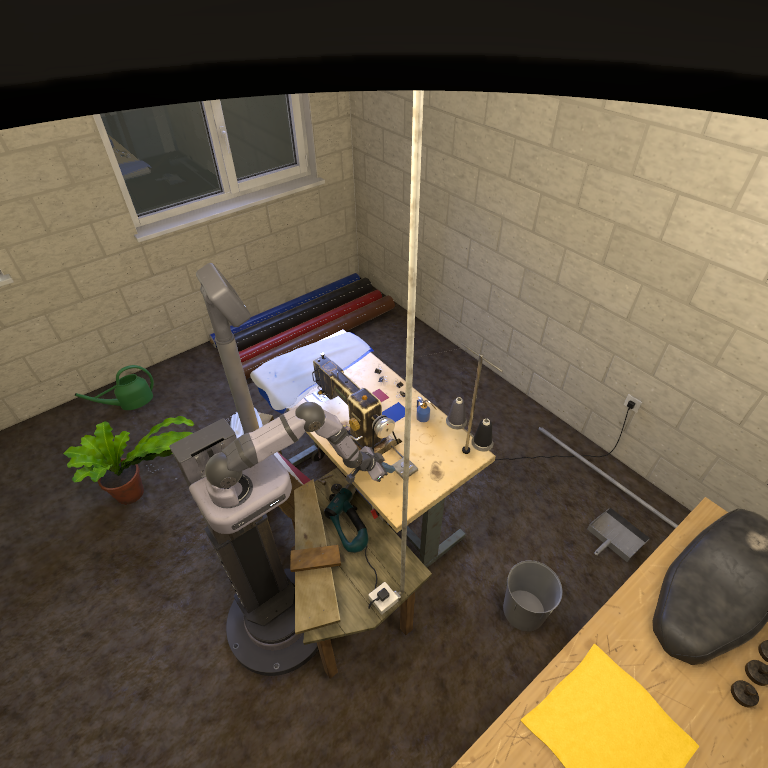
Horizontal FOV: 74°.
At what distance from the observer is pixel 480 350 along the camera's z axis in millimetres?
3692

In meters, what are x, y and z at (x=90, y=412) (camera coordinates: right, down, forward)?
(-1.984, 0.193, 3.432)

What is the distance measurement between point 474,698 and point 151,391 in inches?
107.54

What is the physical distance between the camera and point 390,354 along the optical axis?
3.828 m

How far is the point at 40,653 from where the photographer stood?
2342mm

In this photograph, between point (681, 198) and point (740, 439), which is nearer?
point (681, 198)

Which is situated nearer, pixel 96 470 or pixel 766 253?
pixel 766 253

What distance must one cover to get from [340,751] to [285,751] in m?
0.224

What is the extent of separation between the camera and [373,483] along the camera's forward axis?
208.6 centimetres

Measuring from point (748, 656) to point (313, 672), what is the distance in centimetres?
166.5

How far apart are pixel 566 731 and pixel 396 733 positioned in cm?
100.6

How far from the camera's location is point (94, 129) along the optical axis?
2.753 m

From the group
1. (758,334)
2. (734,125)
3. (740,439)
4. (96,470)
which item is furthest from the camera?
(96,470)

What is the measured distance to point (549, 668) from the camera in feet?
4.838

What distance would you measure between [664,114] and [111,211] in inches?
115.31

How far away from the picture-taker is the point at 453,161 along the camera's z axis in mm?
3084

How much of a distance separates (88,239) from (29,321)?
61.8cm

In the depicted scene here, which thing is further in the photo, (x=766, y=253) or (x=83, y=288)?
(x=83, y=288)

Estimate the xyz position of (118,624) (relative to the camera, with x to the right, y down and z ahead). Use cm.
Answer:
(-127.1, 115.2, 243.1)

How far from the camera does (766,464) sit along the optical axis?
7.798 ft

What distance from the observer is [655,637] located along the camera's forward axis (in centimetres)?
153.2

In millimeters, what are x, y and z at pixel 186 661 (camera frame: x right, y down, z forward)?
(-899, 1263, 2311)

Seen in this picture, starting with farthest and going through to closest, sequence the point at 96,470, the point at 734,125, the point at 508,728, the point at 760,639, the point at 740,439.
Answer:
the point at 96,470, the point at 740,439, the point at 734,125, the point at 760,639, the point at 508,728
